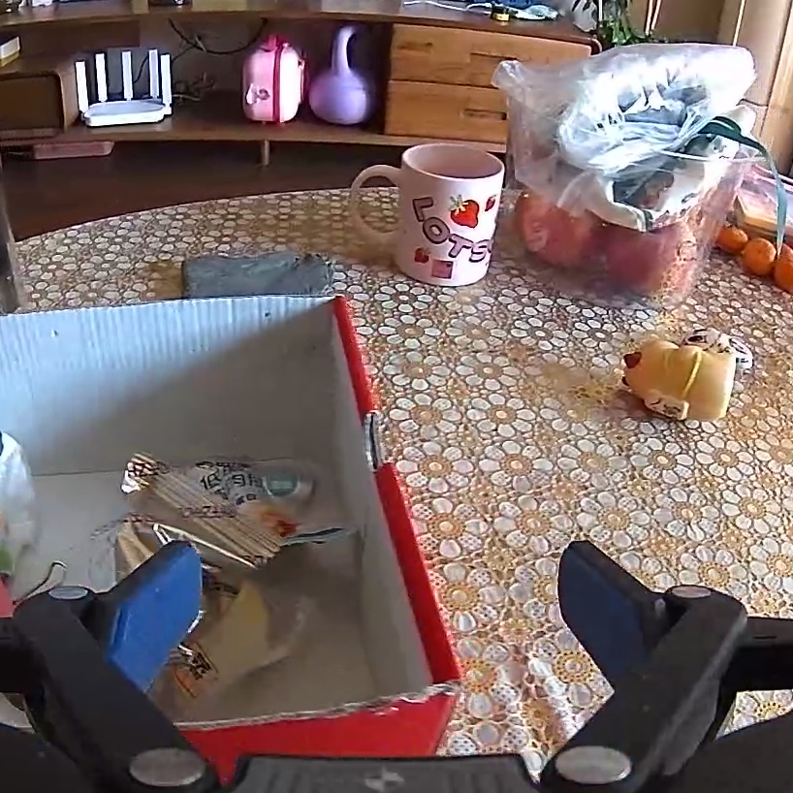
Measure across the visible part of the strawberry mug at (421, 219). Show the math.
True size ~ 11.1 cm
Endpoints: (413, 278), (433, 143)
Size in the image = sqrt((433 - 413)**2 + (278 - 143)**2) = 136 px
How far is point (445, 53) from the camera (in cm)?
160.0
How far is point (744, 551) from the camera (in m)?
0.367
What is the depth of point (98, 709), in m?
0.066
